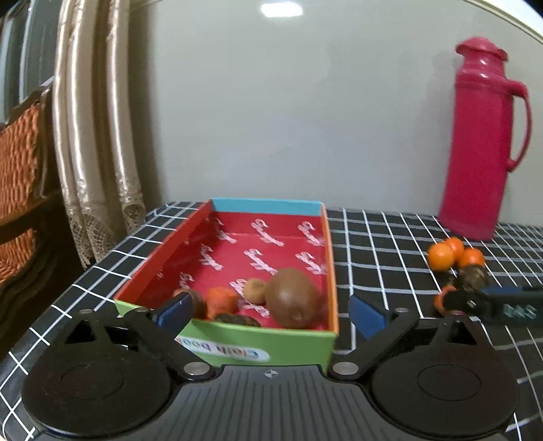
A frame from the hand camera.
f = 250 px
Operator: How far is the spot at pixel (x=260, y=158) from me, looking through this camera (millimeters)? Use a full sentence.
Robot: The image puts the spot at pixel (x=260, y=158) at a depth of 518 mm.
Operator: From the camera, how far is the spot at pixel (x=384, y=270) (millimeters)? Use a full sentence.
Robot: The spot at pixel (x=384, y=270) appears at a camera distance of 300 mm.
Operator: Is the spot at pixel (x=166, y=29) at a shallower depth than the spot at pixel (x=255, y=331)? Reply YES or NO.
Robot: NO
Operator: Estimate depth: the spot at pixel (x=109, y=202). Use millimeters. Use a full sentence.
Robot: The distance between the lens and the spot at pixel (x=109, y=202) is 508 mm.
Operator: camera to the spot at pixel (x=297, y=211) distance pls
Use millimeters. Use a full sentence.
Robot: Measured from the camera, the spot at pixel (x=297, y=211) is 360 mm away.
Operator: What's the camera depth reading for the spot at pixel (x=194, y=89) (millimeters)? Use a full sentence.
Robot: The distance from the camera to the spot at pixel (x=194, y=89) comes out to 475 mm.
